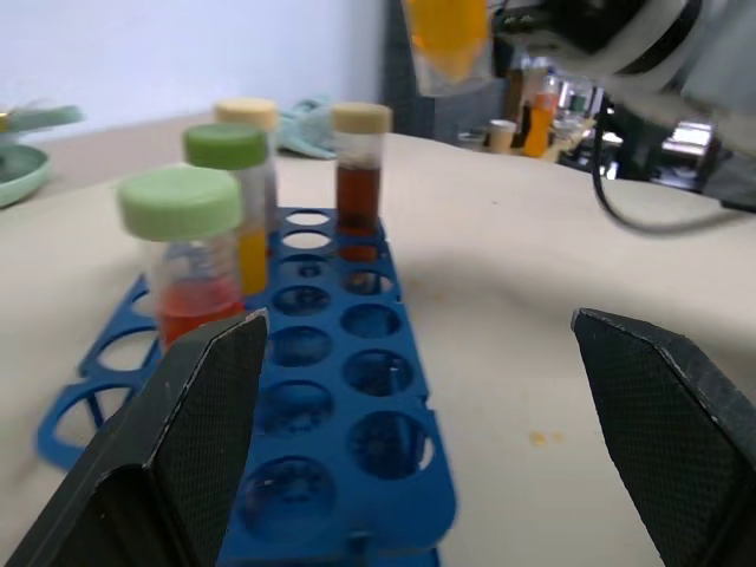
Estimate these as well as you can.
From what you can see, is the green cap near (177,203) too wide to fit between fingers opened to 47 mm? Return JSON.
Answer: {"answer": false}
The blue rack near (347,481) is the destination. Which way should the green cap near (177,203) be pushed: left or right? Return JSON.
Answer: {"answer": "right"}
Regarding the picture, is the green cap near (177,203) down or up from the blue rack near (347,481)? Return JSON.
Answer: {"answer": "up"}
